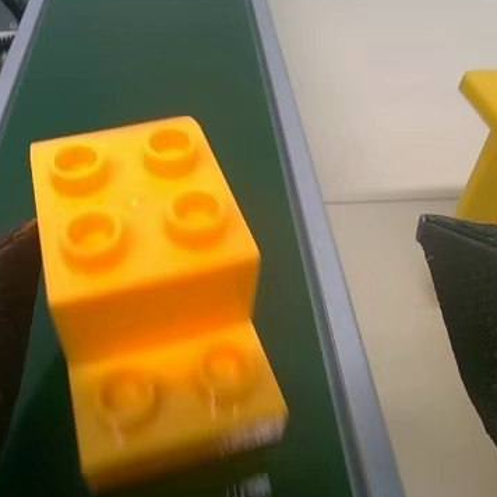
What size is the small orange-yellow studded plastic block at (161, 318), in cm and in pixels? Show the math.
True size ≈ 5.9 cm
Opposite edges: (122, 127), (191, 463)
Size in the image = √((191 − 122)² + (463 − 127)²) = 343 px
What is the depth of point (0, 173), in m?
0.149
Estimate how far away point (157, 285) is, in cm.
8.1
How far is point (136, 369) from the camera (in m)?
0.088
